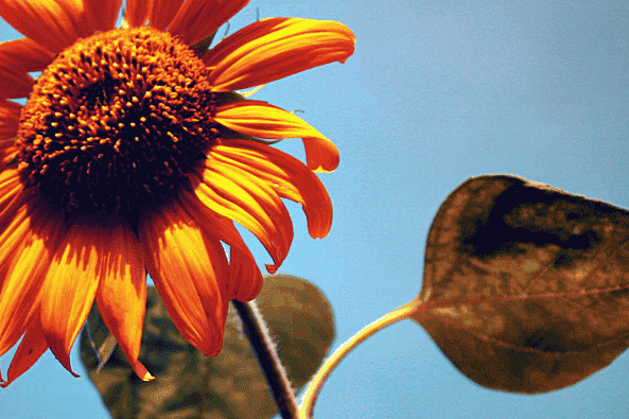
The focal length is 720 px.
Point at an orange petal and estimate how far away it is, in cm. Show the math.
Position in the image: (123, 293)
Endpoints: (117, 221), (142, 380)
Size in pixels = sqrt((142 - 117)^2 + (380 - 221)^2) = 161 px
Physical size ≈ 4.3 cm
Depth = focal length * physical size / size in pixels = 720 * 4.3 / 161 = 19.2 cm
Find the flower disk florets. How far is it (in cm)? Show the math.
Position in the image: (117, 123)
Endpoints: (25, 185), (202, 64)
Size in pixels = sqrt((202 - 25)^2 + (185 - 64)^2) = 214 px
Physical size ≈ 6.0 cm
Depth = focal length * physical size / size in pixels = 720 * 6.0 / 214 = 20.2 cm
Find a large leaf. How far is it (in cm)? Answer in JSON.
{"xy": [544, 282], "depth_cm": 22.5}
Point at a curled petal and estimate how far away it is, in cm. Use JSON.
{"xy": [27, 279], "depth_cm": 19.9}
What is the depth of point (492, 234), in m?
0.23
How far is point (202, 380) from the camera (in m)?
0.28
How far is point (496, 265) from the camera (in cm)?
23.0
